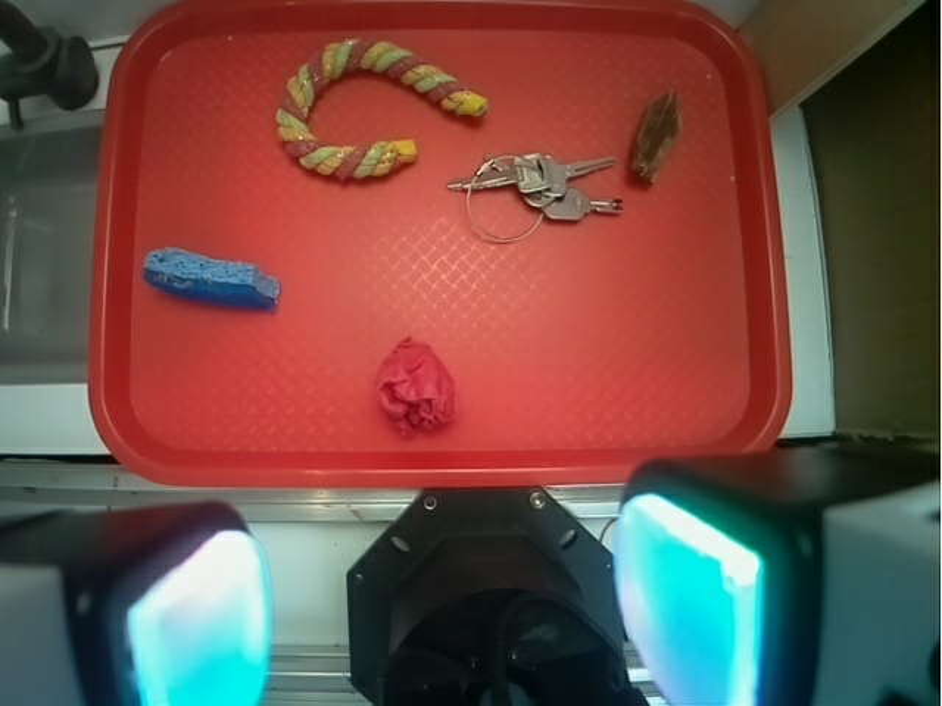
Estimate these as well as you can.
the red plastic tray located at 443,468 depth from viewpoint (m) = 0.269
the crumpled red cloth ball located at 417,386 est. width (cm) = 3.8
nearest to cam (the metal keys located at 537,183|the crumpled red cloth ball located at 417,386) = crumpled red cloth ball
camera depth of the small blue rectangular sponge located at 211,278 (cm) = 25.4
